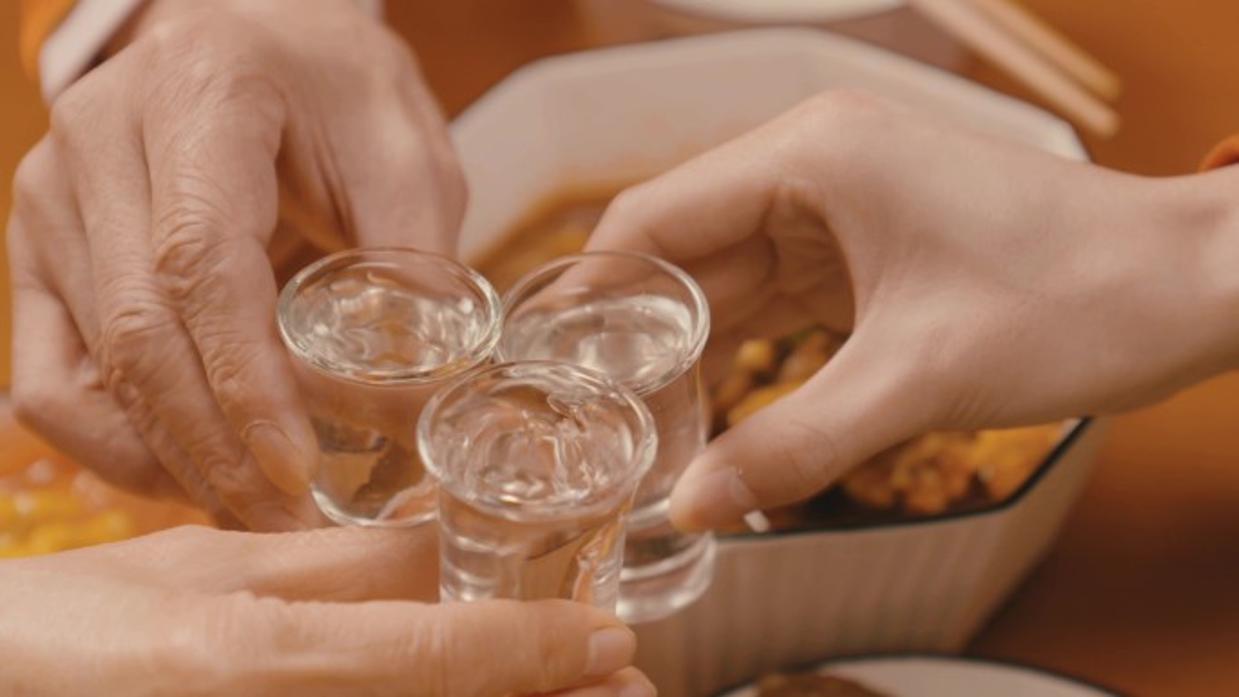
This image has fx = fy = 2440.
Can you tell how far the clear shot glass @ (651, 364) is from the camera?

Approximately 54.2 cm.

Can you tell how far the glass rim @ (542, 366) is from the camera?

Approximately 49.7 cm.

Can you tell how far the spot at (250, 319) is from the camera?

Approximately 57.7 cm.

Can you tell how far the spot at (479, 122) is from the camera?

Approximately 77.8 cm.

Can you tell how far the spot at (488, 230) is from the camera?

Approximately 80.6 cm.

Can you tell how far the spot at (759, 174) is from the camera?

Approximately 61.3 cm.

